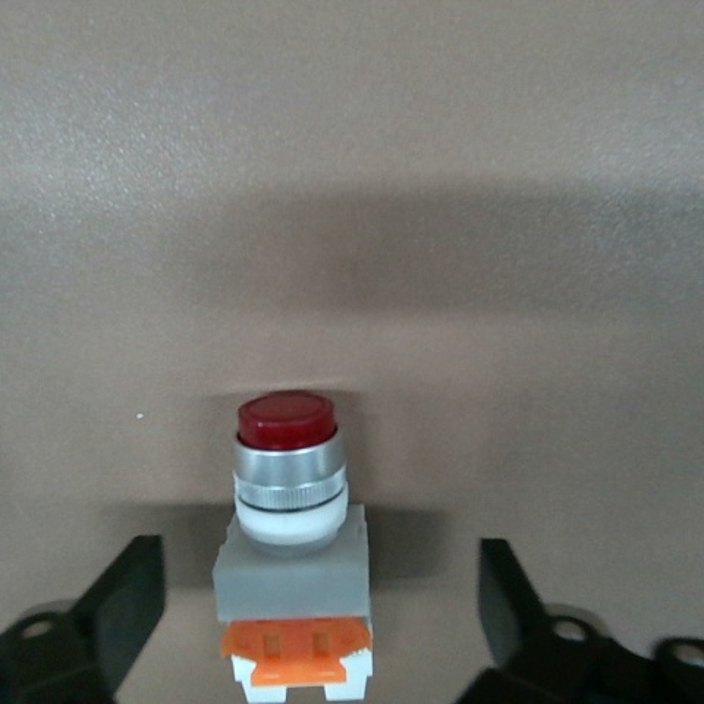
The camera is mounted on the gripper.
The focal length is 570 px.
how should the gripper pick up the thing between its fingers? Grip it gently by the sides of its boxy base and avoid pressing down on the cap.
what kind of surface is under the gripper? A plain, slightly shiny grey-beige surface
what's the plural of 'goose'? Geese
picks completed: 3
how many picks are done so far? 3 picks
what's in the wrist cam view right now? A push button with a round cap, a silver collar and a grey, white and orange base sits between two black gripper fingers on a plain surface.
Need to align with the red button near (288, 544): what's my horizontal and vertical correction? Just 6 millimeters left and 21 millimeters up.
